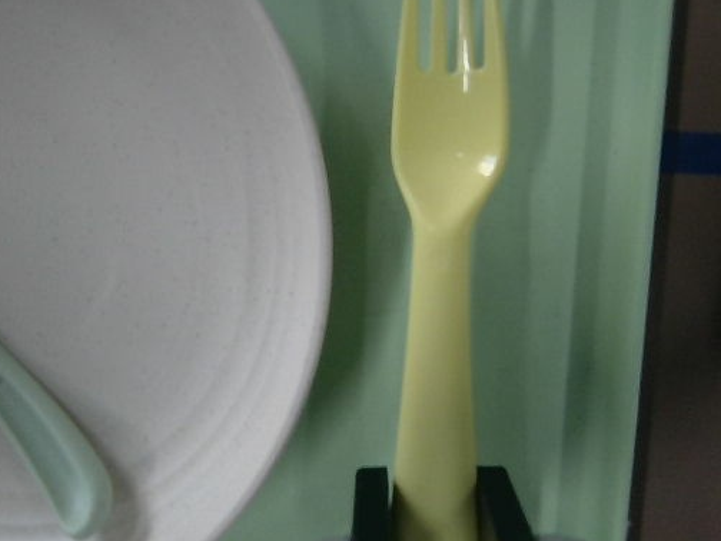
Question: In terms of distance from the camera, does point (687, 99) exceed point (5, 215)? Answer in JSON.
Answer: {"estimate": false}

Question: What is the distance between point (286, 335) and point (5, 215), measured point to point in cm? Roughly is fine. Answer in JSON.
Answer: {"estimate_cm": 9}

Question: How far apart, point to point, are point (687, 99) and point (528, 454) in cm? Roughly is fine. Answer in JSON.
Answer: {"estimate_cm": 10}

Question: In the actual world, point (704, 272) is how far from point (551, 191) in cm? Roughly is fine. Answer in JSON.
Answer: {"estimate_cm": 4}

